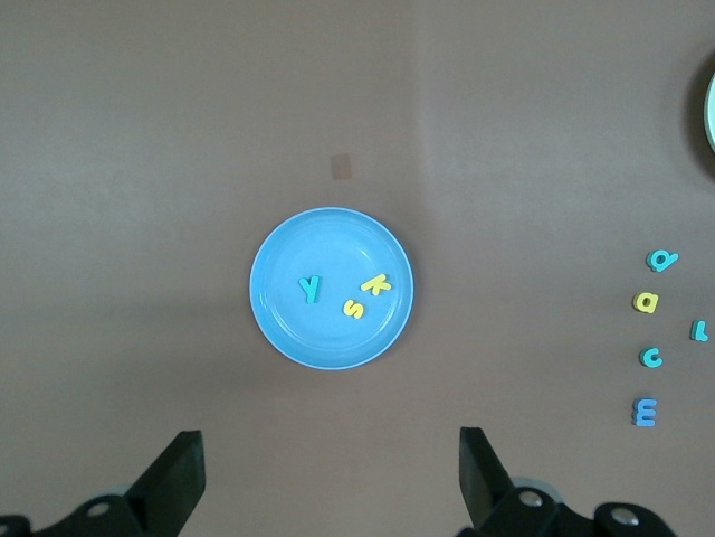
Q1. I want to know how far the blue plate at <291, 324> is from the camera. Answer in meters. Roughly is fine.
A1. ~0.54 meters

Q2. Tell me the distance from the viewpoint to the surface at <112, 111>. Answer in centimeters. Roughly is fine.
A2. ~52 centimeters

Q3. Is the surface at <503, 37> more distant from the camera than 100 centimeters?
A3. Nope

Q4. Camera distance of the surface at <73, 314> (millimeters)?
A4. ~549 millimeters

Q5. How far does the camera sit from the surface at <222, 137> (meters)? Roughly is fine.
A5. ~0.52 meters

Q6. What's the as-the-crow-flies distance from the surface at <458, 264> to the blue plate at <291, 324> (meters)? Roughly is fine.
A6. ~0.22 meters

